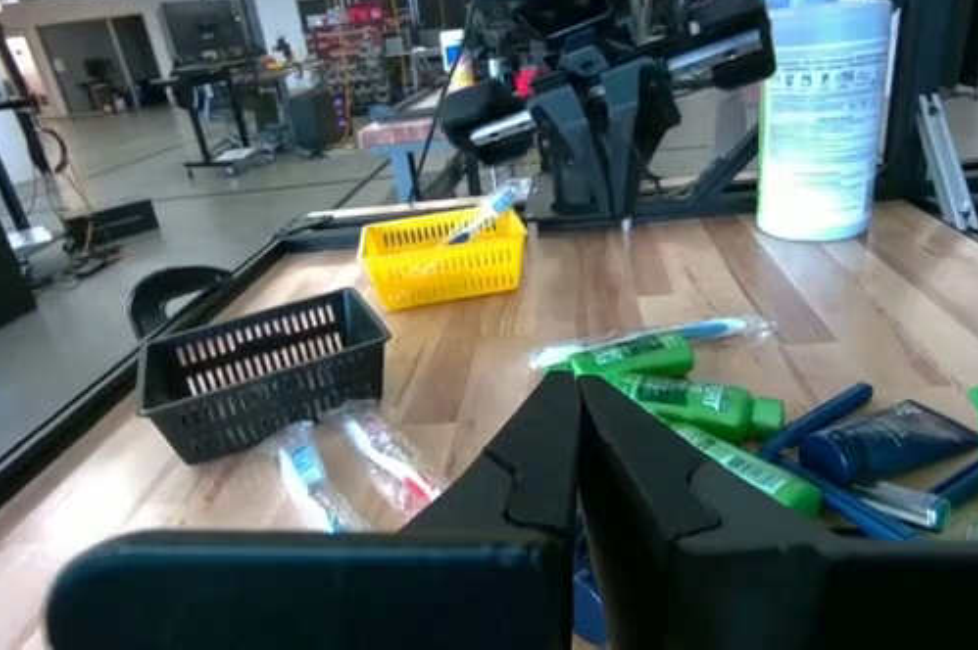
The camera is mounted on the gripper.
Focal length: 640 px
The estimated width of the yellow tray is 145mm.
